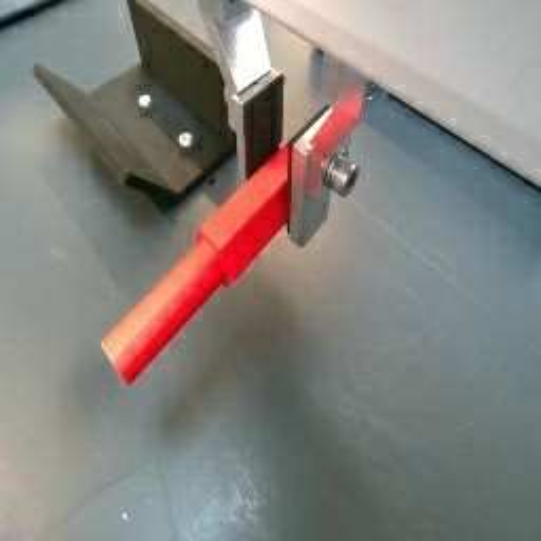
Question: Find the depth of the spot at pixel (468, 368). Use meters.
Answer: It's 0.169 meters away.

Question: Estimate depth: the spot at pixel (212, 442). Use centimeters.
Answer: The spot at pixel (212, 442) sits about 15.4 centimeters away.

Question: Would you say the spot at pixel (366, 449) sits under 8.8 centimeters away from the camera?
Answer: no

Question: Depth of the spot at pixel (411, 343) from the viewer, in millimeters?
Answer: Maybe 175 millimeters.

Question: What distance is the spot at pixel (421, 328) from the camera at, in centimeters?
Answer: Roughly 17.9 centimeters from the viewpoint.

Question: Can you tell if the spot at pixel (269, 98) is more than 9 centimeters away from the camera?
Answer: yes

